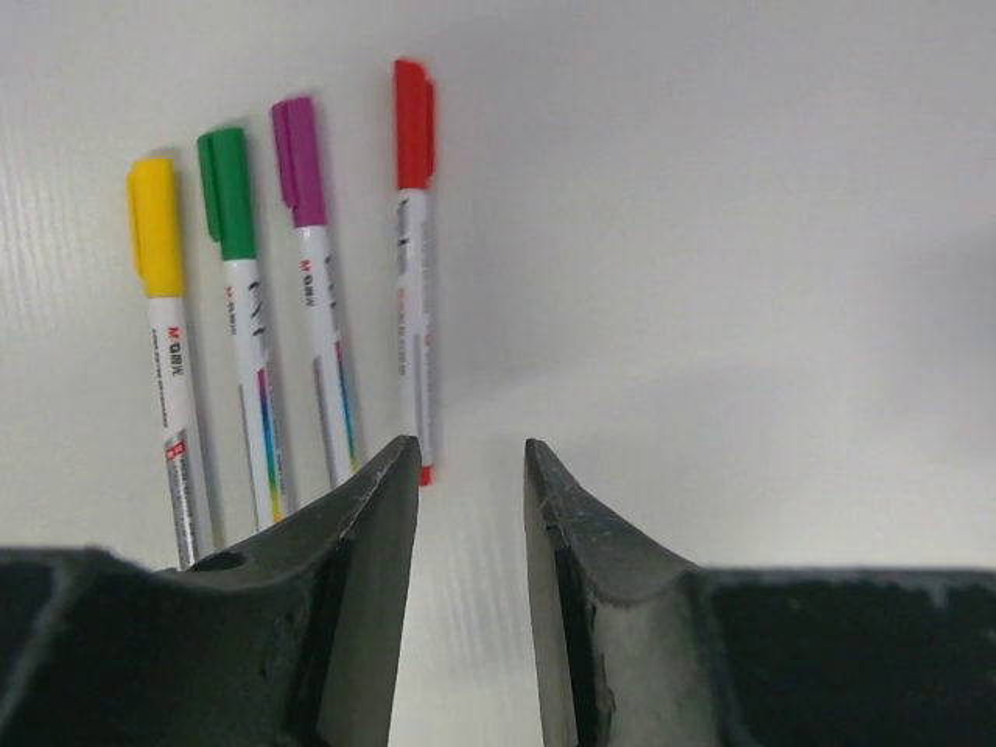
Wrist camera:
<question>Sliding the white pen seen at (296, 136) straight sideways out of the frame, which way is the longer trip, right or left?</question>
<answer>Right.</answer>
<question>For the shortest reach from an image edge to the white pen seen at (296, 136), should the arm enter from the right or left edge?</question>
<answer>Left.</answer>
